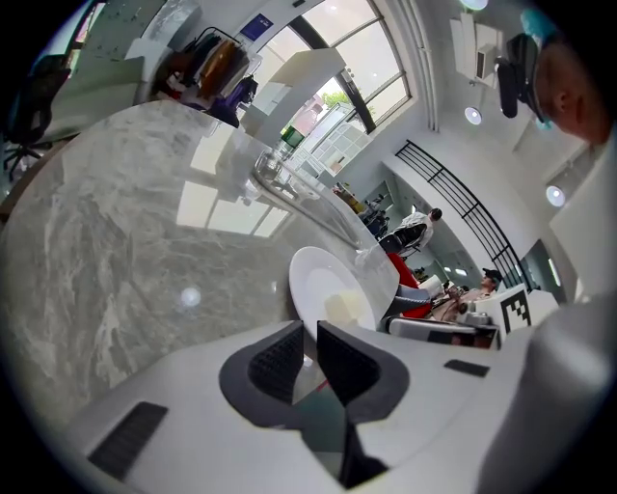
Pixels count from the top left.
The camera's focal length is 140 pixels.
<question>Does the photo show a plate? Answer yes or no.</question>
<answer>Yes.</answer>
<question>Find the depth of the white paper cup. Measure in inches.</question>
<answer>No white paper cup visible.</answer>
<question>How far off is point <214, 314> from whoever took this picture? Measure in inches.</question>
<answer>3.2 inches.</answer>
